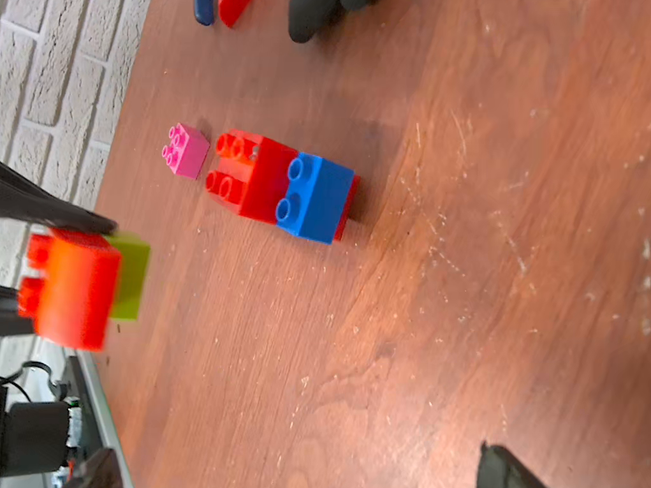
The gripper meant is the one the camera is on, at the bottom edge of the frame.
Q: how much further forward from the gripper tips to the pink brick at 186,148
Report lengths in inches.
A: About 10.2in.
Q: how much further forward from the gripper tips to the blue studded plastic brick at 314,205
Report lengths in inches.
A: About 3.7in.
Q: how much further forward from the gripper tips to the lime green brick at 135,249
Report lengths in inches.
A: About 3.7in.
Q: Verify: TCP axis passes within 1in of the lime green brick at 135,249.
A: No.
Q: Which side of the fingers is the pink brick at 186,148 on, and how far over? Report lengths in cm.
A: Probably 9.3cm left.
